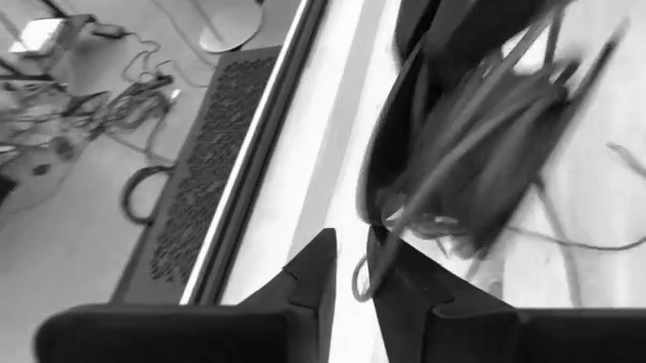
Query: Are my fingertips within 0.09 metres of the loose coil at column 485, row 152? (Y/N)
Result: Y
